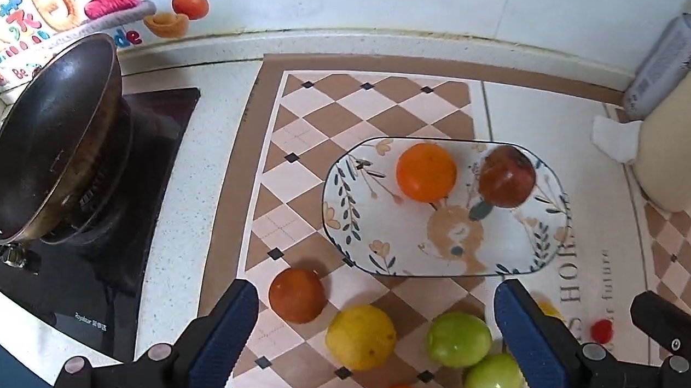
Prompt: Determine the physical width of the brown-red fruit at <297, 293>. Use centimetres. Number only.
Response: 5.3

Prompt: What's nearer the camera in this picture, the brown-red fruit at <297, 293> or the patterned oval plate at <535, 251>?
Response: brown-red fruit

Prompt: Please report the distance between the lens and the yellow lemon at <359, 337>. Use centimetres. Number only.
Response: 26.7

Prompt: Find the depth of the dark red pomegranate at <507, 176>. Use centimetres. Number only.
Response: 32.4

